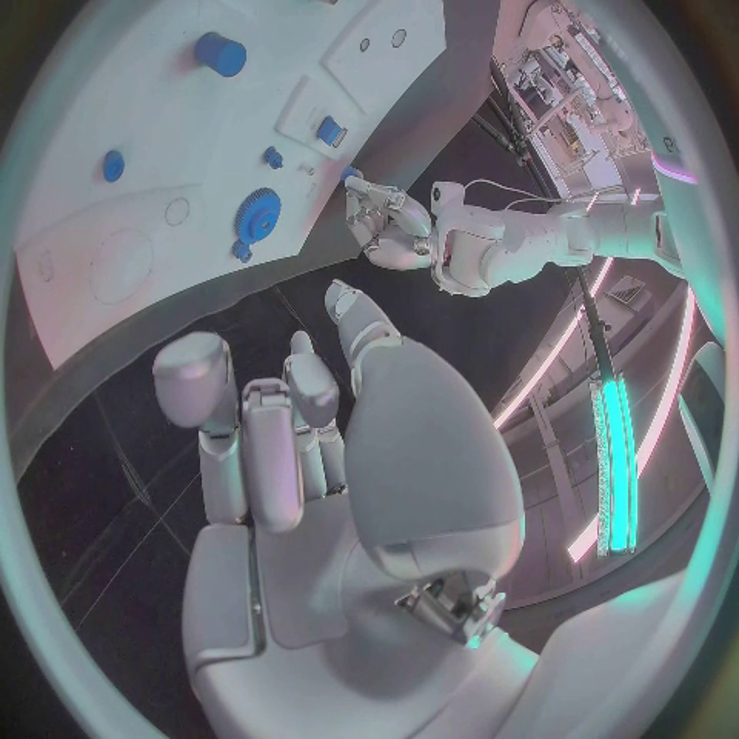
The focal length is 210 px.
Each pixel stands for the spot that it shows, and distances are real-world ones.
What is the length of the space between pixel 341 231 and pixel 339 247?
0.076 m

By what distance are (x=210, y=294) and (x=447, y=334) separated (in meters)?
1.035

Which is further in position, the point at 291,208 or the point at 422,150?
the point at 422,150

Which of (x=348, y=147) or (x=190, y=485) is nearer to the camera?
(x=348, y=147)

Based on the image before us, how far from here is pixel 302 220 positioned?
1.019 feet

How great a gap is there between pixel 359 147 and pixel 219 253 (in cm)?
24.3

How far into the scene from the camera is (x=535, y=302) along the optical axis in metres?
0.973

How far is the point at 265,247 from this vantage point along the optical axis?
282 mm

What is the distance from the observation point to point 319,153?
0.210m

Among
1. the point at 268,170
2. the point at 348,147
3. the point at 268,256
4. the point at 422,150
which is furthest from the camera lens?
the point at 422,150

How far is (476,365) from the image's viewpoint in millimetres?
1092

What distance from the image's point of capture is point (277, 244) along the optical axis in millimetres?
304

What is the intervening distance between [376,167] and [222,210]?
1.042ft

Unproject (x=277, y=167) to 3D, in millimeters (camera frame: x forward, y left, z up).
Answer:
(163, 86, 165)

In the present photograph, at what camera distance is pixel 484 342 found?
105.1cm

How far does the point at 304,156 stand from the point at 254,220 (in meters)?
0.089

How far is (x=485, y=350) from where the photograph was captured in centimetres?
106.5

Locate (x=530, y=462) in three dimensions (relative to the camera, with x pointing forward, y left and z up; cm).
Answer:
(214.9, -226.2, -100.5)

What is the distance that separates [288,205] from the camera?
251 mm

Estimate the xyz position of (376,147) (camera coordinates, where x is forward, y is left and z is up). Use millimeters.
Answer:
(286, -25, 315)

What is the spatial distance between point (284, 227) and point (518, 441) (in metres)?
3.384

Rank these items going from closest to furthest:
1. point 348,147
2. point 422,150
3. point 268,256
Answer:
point 348,147, point 268,256, point 422,150

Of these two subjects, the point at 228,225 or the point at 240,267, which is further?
the point at 240,267
